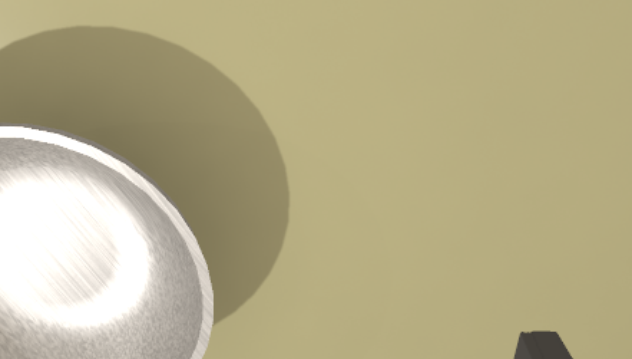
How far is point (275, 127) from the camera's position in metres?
0.231

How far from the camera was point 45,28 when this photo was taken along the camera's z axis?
0.214 m

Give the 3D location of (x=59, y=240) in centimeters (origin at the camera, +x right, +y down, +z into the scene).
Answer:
(-7.9, 1.9, 24.2)

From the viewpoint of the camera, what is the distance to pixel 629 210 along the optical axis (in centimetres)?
24.8

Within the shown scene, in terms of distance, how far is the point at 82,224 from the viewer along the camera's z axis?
0.239 meters

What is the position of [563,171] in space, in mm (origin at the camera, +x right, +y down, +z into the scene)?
(70, -2, 241)

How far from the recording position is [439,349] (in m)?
0.270

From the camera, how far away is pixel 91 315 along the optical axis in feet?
0.837

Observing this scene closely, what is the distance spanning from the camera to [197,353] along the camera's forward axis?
23.1 cm

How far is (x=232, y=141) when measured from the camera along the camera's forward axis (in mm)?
233
